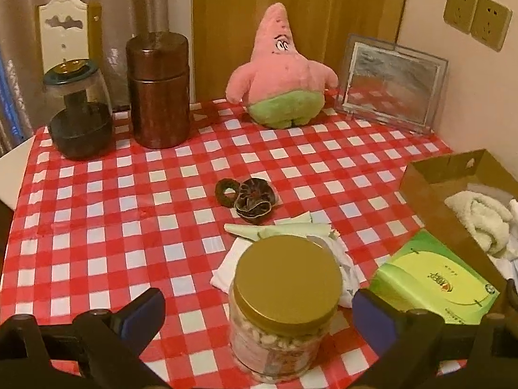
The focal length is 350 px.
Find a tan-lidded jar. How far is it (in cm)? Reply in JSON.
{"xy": [286, 289], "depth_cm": 28.0}
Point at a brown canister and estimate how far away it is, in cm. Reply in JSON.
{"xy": [156, 56], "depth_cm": 50.9}
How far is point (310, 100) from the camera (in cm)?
64.0
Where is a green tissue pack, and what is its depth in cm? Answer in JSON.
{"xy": [422, 274], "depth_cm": 34.9}
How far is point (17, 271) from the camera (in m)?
0.406
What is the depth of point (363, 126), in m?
0.703
